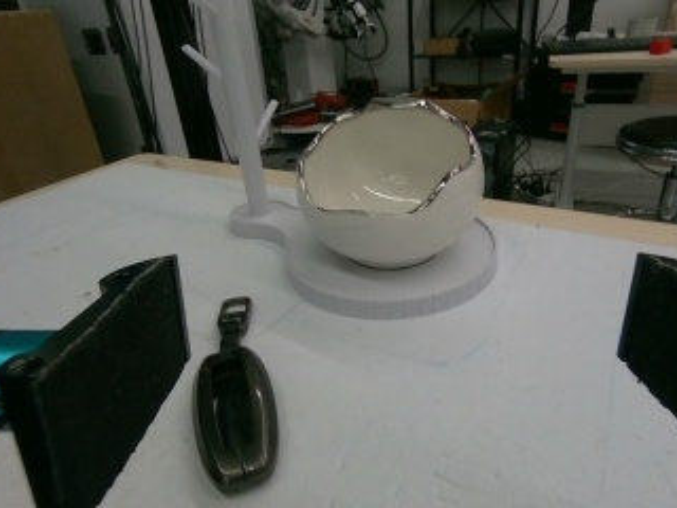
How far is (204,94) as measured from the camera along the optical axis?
5.510ft

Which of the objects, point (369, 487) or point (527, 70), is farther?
point (527, 70)

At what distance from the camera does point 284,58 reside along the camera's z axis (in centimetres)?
268.4

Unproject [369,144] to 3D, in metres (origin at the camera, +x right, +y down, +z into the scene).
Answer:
(0.025, -0.088, 0.372)

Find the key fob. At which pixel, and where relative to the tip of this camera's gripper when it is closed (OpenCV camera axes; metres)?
(235,407), offset (-0.064, 0.072, 0.124)

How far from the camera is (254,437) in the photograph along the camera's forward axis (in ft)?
0.709

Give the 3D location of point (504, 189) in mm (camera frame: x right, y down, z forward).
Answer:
(685, -266, 1873)

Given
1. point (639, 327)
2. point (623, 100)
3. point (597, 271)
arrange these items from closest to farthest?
point (639, 327)
point (597, 271)
point (623, 100)

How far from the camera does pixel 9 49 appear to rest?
163.2 centimetres

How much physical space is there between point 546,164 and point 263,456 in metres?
2.321

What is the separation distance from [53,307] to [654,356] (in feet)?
1.289

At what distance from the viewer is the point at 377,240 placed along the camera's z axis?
297 millimetres

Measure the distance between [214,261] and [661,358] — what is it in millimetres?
359

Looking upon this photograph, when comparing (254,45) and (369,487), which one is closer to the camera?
(369,487)

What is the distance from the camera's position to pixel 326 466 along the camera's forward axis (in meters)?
0.214

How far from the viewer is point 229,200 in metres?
0.527

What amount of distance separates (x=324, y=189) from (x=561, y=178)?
5.495 feet

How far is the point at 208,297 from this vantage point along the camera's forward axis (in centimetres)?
35.0
